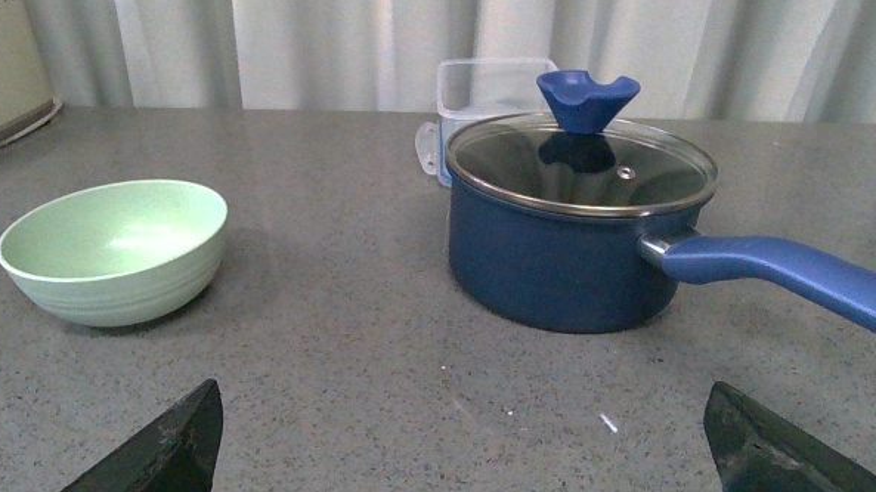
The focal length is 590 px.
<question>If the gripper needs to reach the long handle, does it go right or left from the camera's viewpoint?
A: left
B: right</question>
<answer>B</answer>
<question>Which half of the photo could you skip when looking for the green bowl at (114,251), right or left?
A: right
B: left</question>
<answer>A</answer>
